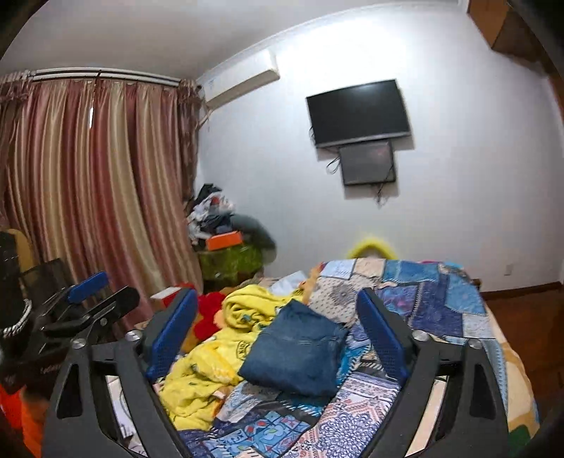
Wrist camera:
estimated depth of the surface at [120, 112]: 4.3 ft
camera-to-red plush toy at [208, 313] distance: 2.4 ft
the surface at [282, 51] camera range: 4.8 ft
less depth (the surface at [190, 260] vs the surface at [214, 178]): the surface at [190, 260]
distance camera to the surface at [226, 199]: 6.2 ft
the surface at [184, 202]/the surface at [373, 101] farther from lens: the surface at [184, 202]
